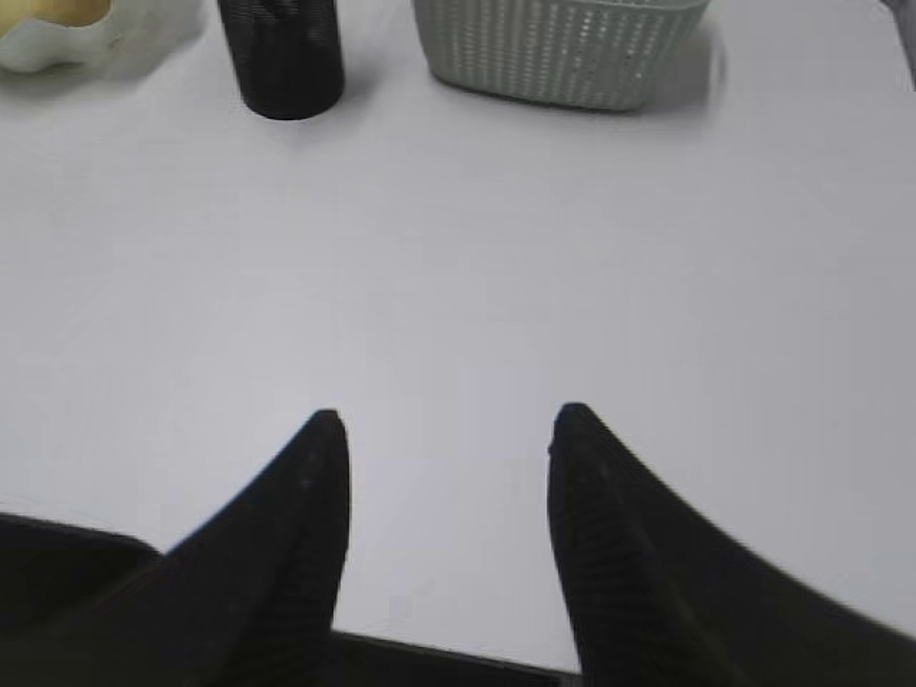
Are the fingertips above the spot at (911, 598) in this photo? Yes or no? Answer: Yes
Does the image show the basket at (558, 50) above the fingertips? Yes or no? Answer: Yes
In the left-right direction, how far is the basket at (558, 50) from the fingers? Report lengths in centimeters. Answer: Right 7.5 centimeters
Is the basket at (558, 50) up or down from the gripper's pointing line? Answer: Up
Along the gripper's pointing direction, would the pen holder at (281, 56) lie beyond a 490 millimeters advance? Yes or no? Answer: No
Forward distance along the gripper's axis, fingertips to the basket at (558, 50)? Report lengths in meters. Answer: About 0.384 meters
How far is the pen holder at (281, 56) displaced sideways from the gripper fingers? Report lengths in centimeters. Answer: Left 10.3 centimeters
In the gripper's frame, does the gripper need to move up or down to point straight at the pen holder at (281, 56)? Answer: Up
